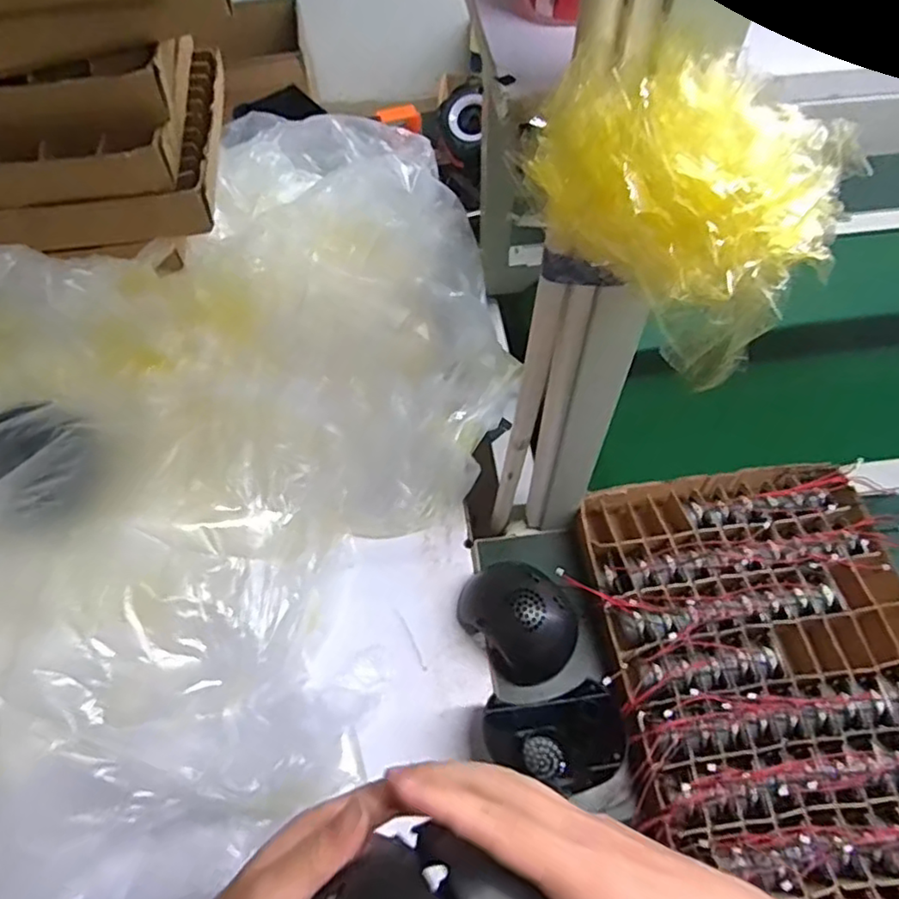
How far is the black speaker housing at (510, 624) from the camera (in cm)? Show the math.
Edge pixels: (482, 569), (559, 672)
Actual size ≈ 13.7 cm
Size in pixels = √((559 − 482)² + (672 − 569)²) = 129 px
Focal length ≈ 630 px
Depth = focal length × actual size ÷ size in pixels = 630 × 13.7 ÷ 129 = 66.9 cm
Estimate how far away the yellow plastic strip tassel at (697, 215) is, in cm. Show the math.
Edge pixels: (587, 57), (821, 269)
Actual size ≈ 14.8 cm
Size in pixels = √((821 − 587)² + (269 − 57)²) = 316 px
Depth = focal length × actual size ÷ size in pixels = 630 × 14.8 ÷ 316 = 29.5 cm
